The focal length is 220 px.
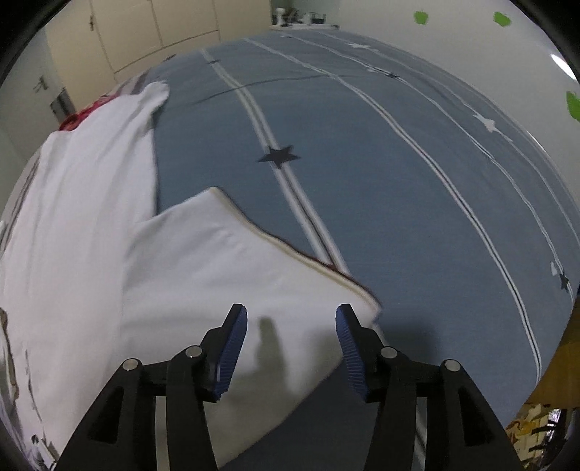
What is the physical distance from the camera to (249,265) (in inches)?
5.86

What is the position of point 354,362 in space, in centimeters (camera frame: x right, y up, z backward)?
(2.5, -4.4, -7.9)

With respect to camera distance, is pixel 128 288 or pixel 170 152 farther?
pixel 170 152

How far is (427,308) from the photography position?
12.9cm

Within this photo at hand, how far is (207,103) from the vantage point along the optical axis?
269 mm

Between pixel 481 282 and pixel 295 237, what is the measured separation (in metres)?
0.157

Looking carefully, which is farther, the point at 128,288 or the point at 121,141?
the point at 121,141

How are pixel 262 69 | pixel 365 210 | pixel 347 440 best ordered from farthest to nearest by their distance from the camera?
pixel 262 69 > pixel 365 210 > pixel 347 440

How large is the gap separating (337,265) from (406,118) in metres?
0.239

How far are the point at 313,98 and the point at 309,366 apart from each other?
30.9cm

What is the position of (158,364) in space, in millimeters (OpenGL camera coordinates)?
(-52, -44, -69)

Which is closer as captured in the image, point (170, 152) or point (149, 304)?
point (149, 304)

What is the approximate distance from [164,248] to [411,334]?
18.8 centimetres

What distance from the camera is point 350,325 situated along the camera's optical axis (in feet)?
0.307

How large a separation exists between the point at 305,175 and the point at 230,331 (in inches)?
5.64

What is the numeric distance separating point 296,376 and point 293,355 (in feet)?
0.044

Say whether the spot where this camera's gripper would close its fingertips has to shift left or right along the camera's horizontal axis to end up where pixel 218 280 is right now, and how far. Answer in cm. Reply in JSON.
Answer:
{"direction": "left", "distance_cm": 5.0}

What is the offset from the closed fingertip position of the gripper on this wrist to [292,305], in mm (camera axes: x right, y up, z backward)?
(0, 3, -6)

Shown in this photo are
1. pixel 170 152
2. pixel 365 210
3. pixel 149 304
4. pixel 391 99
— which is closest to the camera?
pixel 149 304

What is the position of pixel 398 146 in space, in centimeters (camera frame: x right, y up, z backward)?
(11.6, 11.2, -20.4)

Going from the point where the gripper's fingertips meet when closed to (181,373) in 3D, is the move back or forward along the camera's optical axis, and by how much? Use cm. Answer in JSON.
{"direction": "back", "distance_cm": 6.7}

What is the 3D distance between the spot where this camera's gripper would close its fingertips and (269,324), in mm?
16

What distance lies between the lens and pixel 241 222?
0.165 metres

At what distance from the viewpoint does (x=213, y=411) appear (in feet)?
0.351

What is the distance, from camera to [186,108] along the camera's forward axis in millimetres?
271

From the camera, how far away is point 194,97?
29.0 centimetres

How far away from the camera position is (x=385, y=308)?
132 mm
